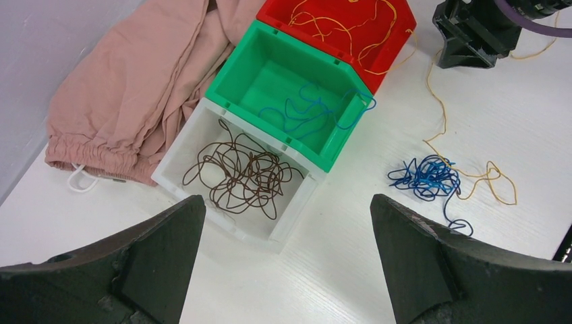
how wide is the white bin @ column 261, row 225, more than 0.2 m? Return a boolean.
false

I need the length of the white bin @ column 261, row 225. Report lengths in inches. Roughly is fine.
7 in

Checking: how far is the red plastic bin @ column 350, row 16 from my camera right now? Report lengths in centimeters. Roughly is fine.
43 cm

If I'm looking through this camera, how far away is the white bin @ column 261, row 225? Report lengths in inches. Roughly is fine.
16 in

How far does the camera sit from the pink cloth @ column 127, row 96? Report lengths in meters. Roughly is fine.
0.39 m

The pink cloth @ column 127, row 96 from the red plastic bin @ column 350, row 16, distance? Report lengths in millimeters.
337 mm

